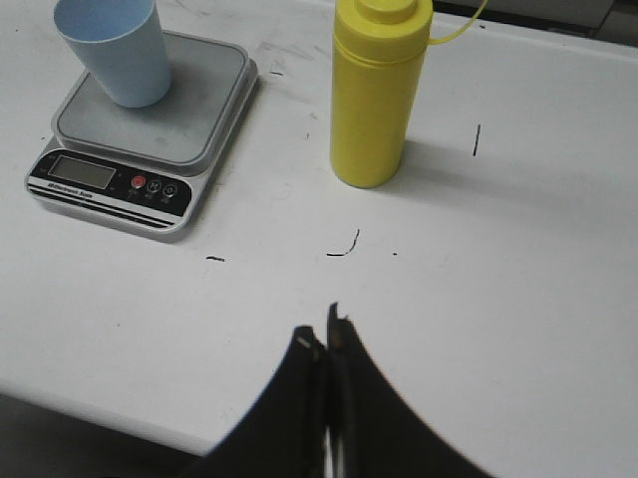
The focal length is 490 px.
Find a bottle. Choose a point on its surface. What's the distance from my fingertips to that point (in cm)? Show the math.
Where the fingertips would meet: pixel (328, 361), depth ≈ 11.7 cm
Bottle: pixel (382, 35), depth ≈ 29.5 cm
Forward = object depth − fingertip depth = 29.5 − 11.7 = 17.8 cm
Right of the fingertips ≈ 3.7 cm
Down from the fingertips ≈ -14.7 cm
Distance = √(forward² + right² + down²) = √(17.8² + 3.7² + (-14.7)²) = 23.4 cm
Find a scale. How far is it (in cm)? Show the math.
Position in the image: (132, 169)
Edges: (69, 93), (220, 161)
Apparent size = √((220 − 69)² + (161 − 93)²) = 166 px
True size ≈ 15.0 cm
Distance = focal length × true size ÷ apparent size = 490 × 15.0 ÷ 166 = 44.3 cm
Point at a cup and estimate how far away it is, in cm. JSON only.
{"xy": [132, 57], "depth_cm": 37.5}
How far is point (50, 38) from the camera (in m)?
0.530
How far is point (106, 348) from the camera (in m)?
0.369
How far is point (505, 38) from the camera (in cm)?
52.9
